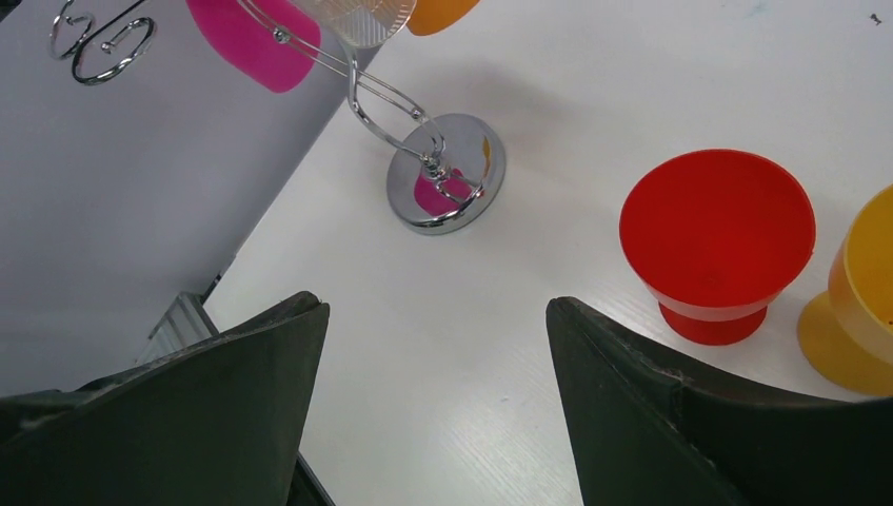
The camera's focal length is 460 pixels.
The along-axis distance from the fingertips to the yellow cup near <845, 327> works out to 2.9 cm.
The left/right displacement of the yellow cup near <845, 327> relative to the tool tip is 19.5 cm to the right.
